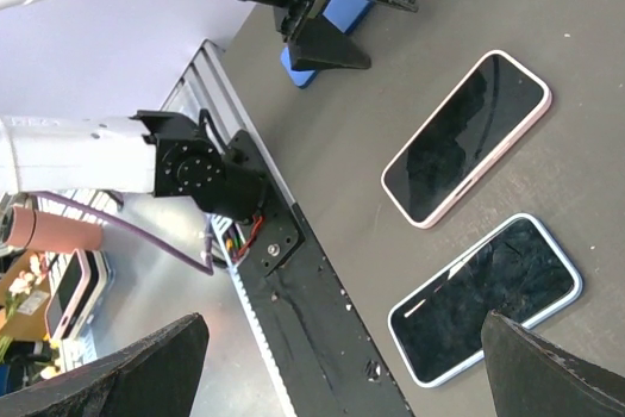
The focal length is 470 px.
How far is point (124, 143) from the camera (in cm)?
40.6
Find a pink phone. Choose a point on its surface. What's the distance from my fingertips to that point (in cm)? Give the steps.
Where the fingertips would meet: at (344, 324), depth ≈ 14.9 cm
Pink phone: at (500, 99), depth ≈ 37.6 cm
Forward = object depth - fingertip depth = 37.6 - 14.9 = 22.7 cm
Right of the fingertips ≈ 12.1 cm
Down from the fingertips ≈ -15.1 cm
Straight-line distance = √(forward² + right² + down²) = √(22.7² + 12.1² + (-15.1)²) = 29.8 cm
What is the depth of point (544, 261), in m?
0.33
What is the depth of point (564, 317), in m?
0.33
